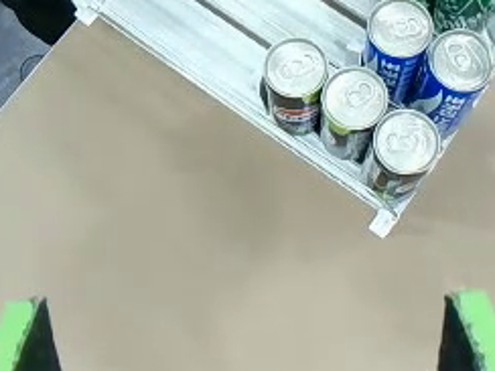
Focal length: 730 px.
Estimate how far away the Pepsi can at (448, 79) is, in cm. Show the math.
Actual size ≈ 4.9 cm
Endpoints: (423, 67), (479, 95)
Size in pixels = √((479 - 423)² + (95 - 67)²) = 63 px
Depth = focal length × actual size / size in pixels = 730 × 4.9 / 63 = 56.8 cm
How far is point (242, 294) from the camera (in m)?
0.638
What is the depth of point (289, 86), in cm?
56.6
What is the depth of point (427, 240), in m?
0.640
